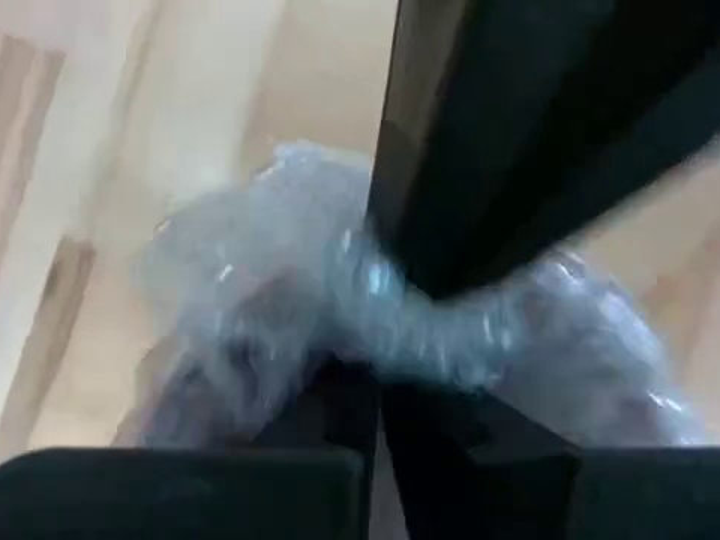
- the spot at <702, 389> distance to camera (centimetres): 19
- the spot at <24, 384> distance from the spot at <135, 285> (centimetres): 5
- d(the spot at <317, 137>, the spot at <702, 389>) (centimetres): 17
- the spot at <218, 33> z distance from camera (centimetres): 16
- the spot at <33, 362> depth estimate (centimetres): 15
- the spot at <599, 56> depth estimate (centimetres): 3
